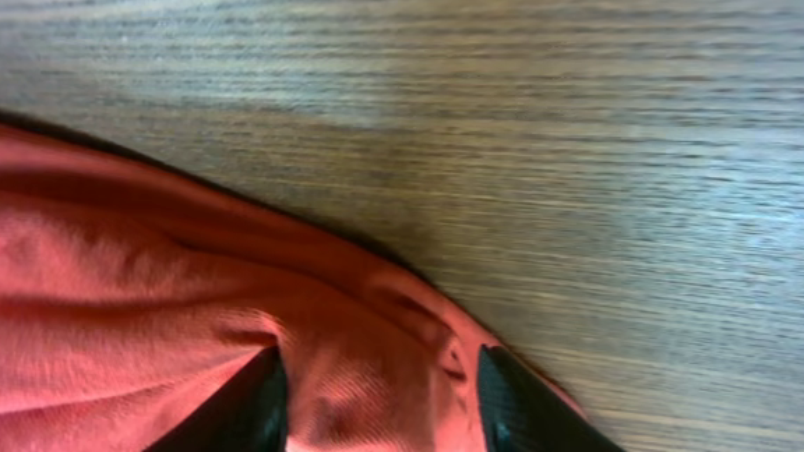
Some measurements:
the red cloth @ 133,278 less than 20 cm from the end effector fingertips yes
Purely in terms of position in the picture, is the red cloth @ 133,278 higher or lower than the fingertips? higher
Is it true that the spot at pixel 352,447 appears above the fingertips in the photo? no
